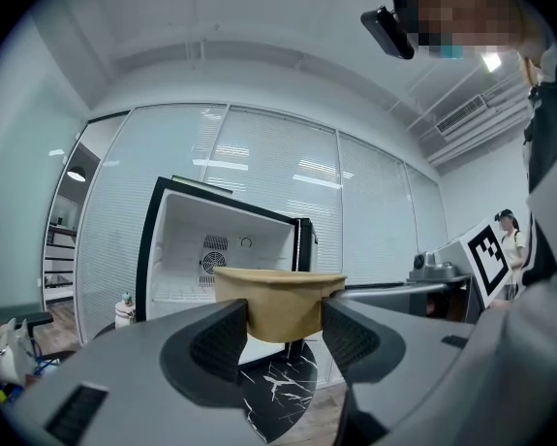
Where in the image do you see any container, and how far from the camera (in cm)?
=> (280, 298), 8.4 centimetres
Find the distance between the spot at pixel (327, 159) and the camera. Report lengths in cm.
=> roughly 122.2 centimetres
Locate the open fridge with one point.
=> (188, 259)
